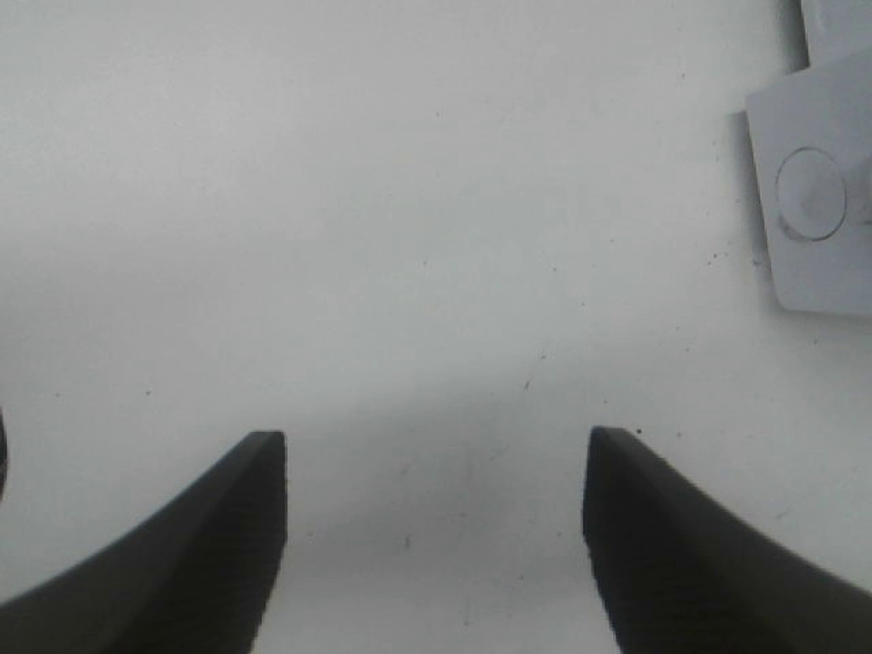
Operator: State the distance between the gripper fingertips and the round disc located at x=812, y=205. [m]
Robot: 0.213 m.
